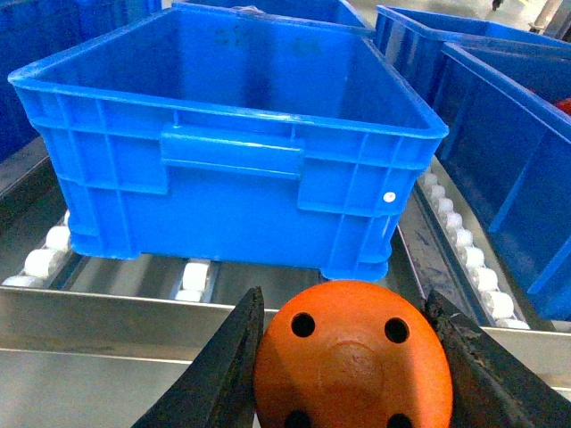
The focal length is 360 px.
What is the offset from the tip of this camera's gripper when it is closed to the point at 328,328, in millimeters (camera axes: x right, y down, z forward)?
(-1, 0, -25)

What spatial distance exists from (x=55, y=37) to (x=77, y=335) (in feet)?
1.630

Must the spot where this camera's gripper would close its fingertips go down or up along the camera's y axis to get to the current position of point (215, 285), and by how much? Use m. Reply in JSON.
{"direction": "down", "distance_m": 0.041}

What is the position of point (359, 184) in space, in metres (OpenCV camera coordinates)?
(0.057, -0.031, 0.290)

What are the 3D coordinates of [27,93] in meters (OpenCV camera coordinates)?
(-0.185, -0.091, 0.251)

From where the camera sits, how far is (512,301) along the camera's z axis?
36.8 cm

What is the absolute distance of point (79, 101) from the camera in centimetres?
25.2

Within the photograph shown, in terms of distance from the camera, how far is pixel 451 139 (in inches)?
23.13

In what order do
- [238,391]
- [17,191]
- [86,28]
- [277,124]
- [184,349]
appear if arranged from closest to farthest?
[238,391] < [277,124] < [184,349] < [17,191] < [86,28]

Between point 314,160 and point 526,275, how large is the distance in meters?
0.290

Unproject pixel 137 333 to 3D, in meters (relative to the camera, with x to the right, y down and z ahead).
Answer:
(-0.131, 0.096, 0.306)

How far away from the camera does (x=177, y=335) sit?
30.6cm

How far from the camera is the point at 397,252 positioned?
0.409m

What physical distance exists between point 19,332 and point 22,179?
0.645ft

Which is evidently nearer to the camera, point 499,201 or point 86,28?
point 499,201

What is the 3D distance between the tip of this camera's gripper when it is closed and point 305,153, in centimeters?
18.4

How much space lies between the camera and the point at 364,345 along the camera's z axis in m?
0.074

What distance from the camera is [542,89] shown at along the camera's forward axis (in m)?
0.671

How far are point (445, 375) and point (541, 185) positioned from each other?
1.284 ft

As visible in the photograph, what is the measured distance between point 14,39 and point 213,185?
0.402 meters

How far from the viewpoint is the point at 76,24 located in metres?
0.614

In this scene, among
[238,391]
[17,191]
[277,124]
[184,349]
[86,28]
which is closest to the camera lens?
[238,391]

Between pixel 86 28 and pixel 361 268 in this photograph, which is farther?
pixel 86 28

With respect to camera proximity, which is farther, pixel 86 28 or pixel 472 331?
pixel 86 28

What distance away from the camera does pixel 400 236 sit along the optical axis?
416mm

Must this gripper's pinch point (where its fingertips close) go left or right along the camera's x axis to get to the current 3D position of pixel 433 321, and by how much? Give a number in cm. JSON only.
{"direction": "right", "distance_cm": 2.4}

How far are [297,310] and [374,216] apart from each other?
23.8cm
